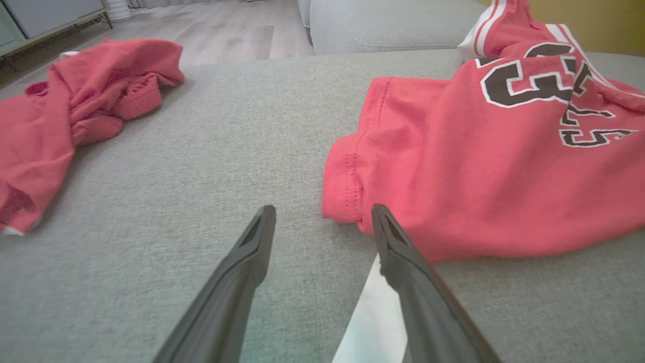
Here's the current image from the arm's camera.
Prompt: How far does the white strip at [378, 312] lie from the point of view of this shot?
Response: The white strip at [378, 312] sits about 0.116 meters away.

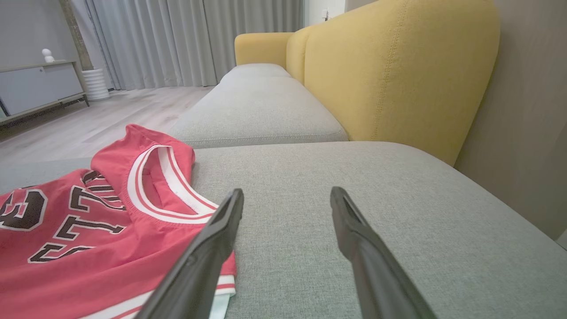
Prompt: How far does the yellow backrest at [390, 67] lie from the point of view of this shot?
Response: The yellow backrest at [390, 67] sits about 0.517 meters away.

